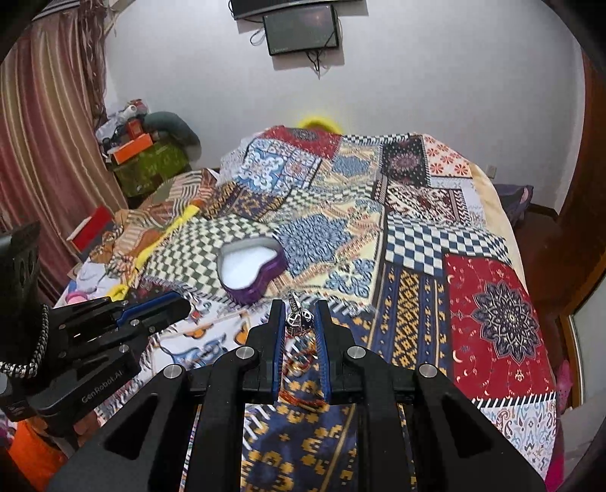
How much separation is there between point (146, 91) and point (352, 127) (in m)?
1.62

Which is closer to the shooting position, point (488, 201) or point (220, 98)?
point (488, 201)

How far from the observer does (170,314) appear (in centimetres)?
14.5

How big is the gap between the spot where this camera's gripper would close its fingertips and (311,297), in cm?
11.5

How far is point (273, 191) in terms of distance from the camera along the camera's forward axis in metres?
0.56

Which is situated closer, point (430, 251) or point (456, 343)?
point (456, 343)

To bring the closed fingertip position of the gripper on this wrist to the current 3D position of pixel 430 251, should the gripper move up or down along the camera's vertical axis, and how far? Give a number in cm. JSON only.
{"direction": "up", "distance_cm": 3.5}

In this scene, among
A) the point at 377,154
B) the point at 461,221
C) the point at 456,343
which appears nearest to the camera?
the point at 456,343

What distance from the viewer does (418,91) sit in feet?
3.15

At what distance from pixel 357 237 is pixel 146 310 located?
10.54 inches

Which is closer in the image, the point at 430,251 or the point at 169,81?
the point at 430,251

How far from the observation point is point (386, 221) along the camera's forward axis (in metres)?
0.34

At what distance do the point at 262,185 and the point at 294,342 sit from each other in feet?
1.46

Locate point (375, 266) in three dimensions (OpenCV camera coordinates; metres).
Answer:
(0.093, 0.018, 0.261)

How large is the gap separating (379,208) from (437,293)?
18.3 cm

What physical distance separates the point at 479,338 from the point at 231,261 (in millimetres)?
333

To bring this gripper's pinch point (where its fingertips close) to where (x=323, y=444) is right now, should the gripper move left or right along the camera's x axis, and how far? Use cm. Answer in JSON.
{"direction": "right", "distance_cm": 1.8}

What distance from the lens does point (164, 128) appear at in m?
1.25

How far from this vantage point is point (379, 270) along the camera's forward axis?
0.844 feet

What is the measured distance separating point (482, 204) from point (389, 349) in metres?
0.46

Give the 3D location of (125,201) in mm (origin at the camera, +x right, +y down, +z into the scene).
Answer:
(-1342, -389, 1460)

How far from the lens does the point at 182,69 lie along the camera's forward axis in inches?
43.94

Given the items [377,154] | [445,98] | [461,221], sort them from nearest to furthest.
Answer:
[461,221] < [377,154] < [445,98]

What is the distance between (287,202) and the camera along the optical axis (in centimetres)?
52.6

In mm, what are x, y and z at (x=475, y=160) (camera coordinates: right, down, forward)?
(1174, -588, 1104)

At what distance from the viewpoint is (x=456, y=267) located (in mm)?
258

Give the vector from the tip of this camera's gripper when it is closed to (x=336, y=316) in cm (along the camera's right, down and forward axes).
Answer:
(4.0, 3.0, 9.8)
